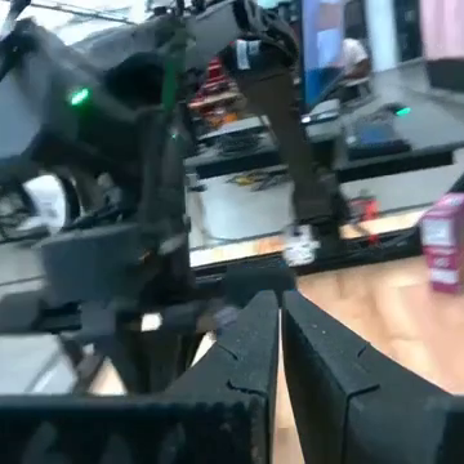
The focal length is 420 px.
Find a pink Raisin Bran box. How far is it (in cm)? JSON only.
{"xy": [447, 231], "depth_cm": 54.6}
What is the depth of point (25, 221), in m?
4.606
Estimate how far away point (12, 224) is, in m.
4.617
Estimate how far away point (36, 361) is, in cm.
234.3
